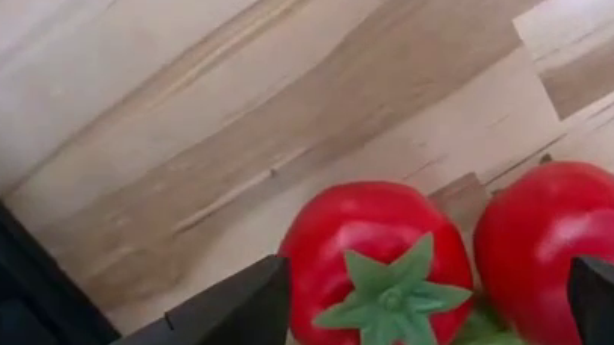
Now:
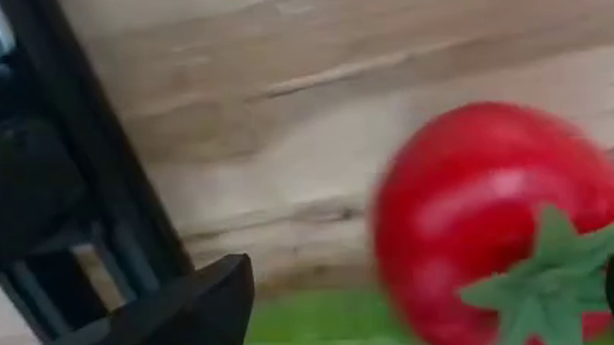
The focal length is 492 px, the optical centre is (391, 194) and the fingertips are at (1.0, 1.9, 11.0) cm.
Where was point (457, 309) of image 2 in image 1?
[336, 336]
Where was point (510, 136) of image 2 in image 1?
[346, 208]
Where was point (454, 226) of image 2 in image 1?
[316, 281]
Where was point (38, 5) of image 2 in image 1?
out of view
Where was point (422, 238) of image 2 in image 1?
[302, 294]
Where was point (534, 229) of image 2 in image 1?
[349, 270]
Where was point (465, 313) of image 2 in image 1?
[346, 337]
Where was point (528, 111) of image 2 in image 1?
[360, 184]
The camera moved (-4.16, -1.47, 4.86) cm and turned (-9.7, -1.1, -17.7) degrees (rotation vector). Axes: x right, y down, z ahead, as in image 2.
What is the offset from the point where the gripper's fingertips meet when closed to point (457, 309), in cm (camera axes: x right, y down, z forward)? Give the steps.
Match in image 1: (336, 336)
Lens distortion: small
With the camera's turn undone = (336, 336) rotated by (9.7, 1.1, 17.7) degrees = (320, 229)
Parallax in x = 320 − 457 = -137 px
Pixels from centre = 320 − 391 = -71 px
Depth = (focal length × move right − pixels from centre × move ahead) ÷ parallax = (492 × (-4.16) − (-71) × 4.86) ÷ (-137) = (-2046.72 − (-345.06)) ÷ (-137) = -1701.66 ÷ (-137) = 12.4 cm
Right of the camera = (x − centre x) × depth ÷ focal length = (457 − 391) × 12.4 ÷ 492 = 1.7 cm
Down from the camera = (y − centre y) × depth ÷ focal length = (309 − 194) × 12.4 ÷ 492 = 2.9 cm
Offset = (right, down, depth) − fingertips = (1.7, 2.9, 12.4) − (1.0, 1.9, 11.0) = (0.7, 1.0, 1.4) cm
Between the fingers? maybe
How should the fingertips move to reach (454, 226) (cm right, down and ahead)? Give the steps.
Match in image 1: (316, 281)
Lens distortion: small
With the camera's turn undone = (316, 281) rotated by (9.7, 1.1, 17.7) degrees = (316, 173)
Parallax in x = 316 − 454 = -138 px
Pixels from centre = 316 − 391 = -75 px
Depth = (focal length × move right − pixels from centre × move ahead) ÷ parallax = (492 × (-4.16) − (-75) × 4.86) ÷ (-138) = (-2046.72 − (-364.5)) ÷ (-138) = -1682.22 ÷ (-138) = 12.2 cm
Right of the camera = (x − centre x) × depth ÷ focal length = (454 − 391) × 12.2 ÷ 492 = 1.6 cm
Down from the camera = (y − centre y) × depth ÷ focal length = (226 − 194) × 12.2 ÷ 492 = 0.8 cm
Offset = (right, down, depth) − fingertips = (1.6, 0.8, 12.2) − (1.0, 1.9, 11.0) = (0.6, -1.1, 1.2) cm
Between the fingers? no
